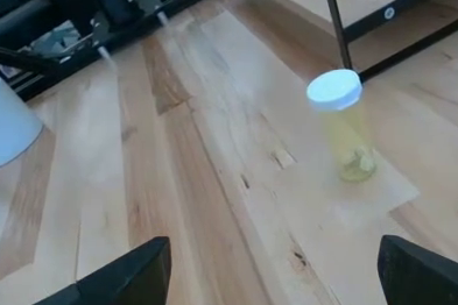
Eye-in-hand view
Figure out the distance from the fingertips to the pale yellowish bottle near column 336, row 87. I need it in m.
0.109
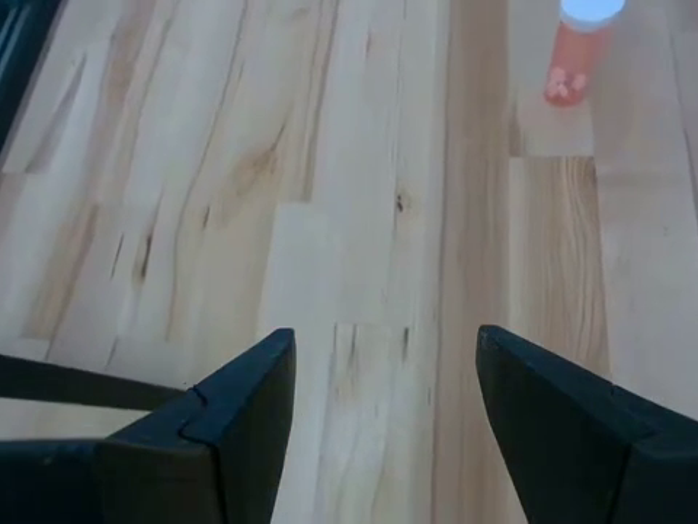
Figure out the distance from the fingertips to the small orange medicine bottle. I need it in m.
0.191
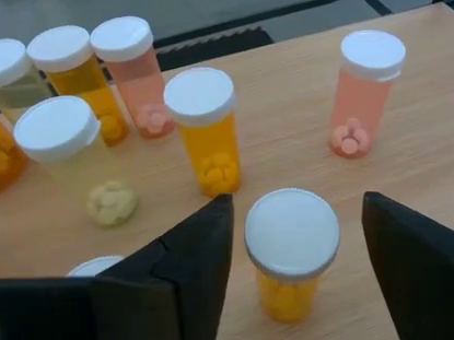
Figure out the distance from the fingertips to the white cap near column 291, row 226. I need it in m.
0.013
